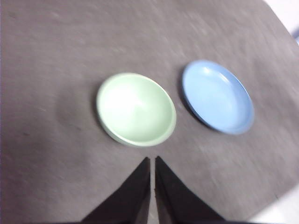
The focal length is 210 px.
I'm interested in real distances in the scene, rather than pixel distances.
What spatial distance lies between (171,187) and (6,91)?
1.118 feet

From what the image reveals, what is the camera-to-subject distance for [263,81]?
66.7 cm

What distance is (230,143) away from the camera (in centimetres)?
47.9

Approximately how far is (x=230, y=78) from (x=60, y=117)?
428mm

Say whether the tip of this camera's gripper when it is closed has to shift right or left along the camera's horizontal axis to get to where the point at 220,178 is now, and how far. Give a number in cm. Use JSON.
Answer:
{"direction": "right", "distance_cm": 13.4}

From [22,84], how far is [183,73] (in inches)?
13.43

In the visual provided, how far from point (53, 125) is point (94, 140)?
66mm

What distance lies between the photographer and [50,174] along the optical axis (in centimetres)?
30.1

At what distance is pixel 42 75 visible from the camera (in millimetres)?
365

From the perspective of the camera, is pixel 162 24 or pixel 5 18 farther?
pixel 162 24

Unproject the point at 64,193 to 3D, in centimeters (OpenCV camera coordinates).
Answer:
(-12.3, 11.3, 29.6)

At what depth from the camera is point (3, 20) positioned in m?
0.383

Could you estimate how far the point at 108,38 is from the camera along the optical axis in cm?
47.2

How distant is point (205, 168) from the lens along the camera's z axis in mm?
419

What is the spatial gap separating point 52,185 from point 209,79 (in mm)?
426

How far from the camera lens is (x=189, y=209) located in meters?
0.072

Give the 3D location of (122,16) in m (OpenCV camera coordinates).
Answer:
(-0.074, -0.238, 0.528)

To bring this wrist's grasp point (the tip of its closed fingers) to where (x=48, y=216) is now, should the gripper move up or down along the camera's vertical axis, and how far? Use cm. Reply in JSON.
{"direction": "down", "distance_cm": 10.6}

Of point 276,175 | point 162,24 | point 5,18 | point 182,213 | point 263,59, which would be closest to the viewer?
point 182,213

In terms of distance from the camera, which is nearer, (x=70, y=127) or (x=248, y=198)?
(x=70, y=127)

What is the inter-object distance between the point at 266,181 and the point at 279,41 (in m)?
0.655

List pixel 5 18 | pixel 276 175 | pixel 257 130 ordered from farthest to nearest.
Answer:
pixel 257 130 → pixel 276 175 → pixel 5 18

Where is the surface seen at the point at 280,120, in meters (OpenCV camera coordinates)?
(0.363, 0.023, 0.608)

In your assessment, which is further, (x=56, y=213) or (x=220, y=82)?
(x=220, y=82)

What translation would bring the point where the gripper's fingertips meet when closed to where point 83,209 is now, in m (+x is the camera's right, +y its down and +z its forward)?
(-0.098, 0.106, 0.174)

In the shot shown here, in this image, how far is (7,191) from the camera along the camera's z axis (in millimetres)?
270

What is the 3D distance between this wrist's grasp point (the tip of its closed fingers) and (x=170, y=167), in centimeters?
27.5
